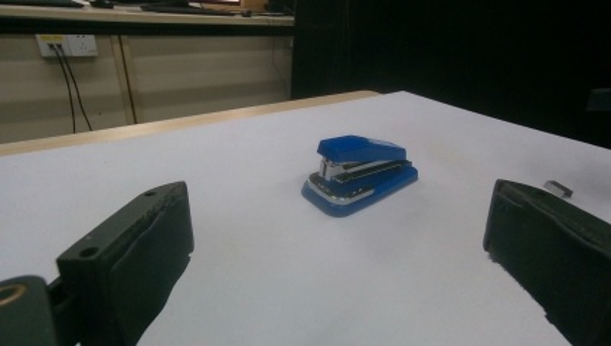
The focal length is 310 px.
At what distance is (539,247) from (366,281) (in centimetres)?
16.0

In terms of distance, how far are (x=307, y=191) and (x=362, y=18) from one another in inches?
42.07

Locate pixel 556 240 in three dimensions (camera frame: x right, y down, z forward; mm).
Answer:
(50, 13, 62)

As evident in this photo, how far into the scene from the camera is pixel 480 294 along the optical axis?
21.4cm

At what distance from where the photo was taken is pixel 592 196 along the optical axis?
0.351 meters

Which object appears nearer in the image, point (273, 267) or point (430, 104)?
point (273, 267)

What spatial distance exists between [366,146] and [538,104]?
70.7 centimetres

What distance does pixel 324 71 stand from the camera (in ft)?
4.630

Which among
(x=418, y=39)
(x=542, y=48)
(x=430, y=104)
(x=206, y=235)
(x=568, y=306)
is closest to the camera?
(x=568, y=306)

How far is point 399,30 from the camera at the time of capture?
1.036 m

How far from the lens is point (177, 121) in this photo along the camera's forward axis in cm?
49.9

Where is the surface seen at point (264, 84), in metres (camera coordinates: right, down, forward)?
(-0.247, -0.531, 1.871)

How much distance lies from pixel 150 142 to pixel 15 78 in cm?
111.0

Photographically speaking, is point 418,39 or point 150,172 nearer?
point 150,172

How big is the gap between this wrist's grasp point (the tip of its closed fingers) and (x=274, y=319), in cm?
11.0

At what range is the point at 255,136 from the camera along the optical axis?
1.377ft

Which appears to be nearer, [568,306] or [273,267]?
[568,306]

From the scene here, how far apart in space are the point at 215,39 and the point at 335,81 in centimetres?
66.2

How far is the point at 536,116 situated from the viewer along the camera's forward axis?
0.762m

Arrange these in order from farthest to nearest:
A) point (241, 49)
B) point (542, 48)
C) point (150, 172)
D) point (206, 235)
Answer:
point (241, 49), point (542, 48), point (150, 172), point (206, 235)

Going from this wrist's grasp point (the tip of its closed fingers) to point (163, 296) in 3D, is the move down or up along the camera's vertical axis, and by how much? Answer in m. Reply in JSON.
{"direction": "down", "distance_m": 0.021}

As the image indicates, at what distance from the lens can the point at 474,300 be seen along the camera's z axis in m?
0.208

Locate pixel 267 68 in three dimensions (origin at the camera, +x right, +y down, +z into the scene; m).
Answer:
(-0.227, -0.617, 1.842)

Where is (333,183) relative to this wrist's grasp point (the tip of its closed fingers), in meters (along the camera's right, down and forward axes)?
(0.016, 0.002, 0.173)

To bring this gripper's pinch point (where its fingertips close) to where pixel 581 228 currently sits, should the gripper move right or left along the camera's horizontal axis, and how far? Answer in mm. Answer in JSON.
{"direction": "right", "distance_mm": 42}

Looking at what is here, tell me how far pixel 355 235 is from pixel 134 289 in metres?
0.211

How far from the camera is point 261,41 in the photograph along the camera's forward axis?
174.8cm
